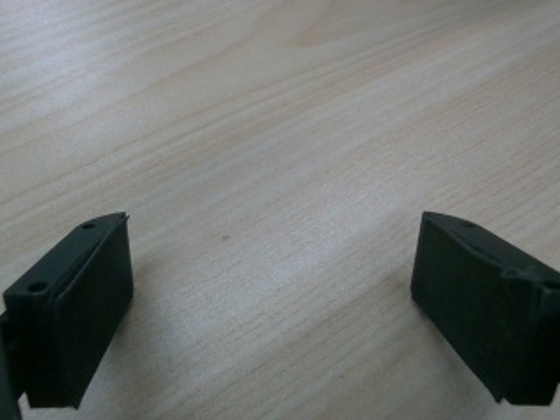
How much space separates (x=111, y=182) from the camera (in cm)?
11.6

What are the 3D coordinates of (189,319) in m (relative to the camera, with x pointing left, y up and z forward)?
(0.024, -0.029, 0.099)

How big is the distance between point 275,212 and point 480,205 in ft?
0.215

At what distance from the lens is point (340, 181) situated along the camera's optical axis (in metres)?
0.126

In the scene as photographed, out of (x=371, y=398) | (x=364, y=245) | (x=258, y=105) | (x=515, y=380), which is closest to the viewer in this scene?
(x=515, y=380)

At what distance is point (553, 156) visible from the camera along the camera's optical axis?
0.140 m

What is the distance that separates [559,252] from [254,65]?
0.119m

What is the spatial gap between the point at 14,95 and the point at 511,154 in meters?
0.178

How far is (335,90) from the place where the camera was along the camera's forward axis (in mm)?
146

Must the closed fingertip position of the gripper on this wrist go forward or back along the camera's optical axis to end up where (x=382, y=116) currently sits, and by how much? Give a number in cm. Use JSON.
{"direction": "forward", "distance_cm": 2.7}

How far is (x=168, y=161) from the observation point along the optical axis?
0.402ft

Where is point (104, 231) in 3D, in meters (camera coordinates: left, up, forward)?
(0.037, -0.005, 0.076)

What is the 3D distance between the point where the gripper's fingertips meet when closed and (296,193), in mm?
16

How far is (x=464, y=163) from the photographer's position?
0.441ft

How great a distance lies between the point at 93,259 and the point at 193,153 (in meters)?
0.064

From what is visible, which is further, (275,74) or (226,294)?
(275,74)

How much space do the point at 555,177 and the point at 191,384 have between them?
0.435 ft

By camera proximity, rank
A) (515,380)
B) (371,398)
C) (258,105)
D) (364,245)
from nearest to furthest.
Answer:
(515,380) < (371,398) < (364,245) < (258,105)

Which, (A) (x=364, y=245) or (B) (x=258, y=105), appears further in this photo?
(B) (x=258, y=105)

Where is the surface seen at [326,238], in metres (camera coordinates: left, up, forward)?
(-0.013, -0.009, 0.115)

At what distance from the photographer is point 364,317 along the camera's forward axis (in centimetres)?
10.5

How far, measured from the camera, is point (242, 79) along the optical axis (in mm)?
144

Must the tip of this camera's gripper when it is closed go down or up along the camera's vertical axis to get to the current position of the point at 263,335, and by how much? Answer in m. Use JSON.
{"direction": "down", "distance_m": 0.025}

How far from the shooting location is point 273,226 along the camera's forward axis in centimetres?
11.5

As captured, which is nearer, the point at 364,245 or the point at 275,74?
the point at 364,245

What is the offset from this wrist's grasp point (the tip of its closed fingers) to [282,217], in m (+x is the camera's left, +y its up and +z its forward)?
(-0.002, 0.005, 0.003)
